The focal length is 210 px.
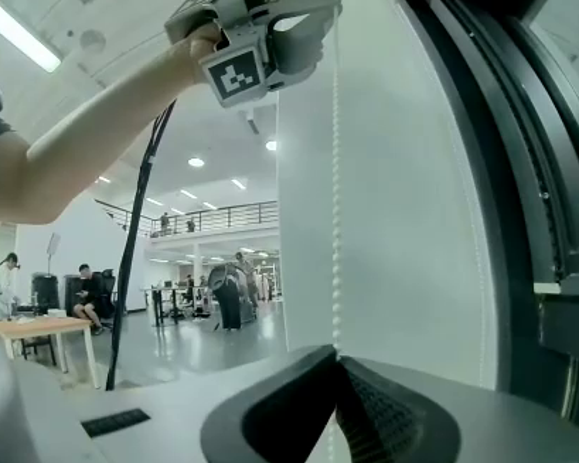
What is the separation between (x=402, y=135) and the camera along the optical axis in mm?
249

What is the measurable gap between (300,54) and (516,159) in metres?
0.268

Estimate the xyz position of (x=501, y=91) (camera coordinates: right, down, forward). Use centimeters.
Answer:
(23.7, -17.9, 15.4)

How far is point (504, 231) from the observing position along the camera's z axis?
159 mm

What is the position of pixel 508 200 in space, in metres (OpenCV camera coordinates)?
(0.238, -0.042, 0.161)

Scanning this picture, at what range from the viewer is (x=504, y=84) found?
0.511 feet

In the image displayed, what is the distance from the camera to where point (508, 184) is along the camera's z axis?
0.163 meters

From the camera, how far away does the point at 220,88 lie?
7.95 inches

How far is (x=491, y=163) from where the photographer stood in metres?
0.176

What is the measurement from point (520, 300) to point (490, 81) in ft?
0.908

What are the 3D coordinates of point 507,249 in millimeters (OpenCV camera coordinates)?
(230, 15, 155)

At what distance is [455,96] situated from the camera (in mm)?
214

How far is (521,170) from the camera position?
145mm

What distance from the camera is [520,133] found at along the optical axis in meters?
0.139
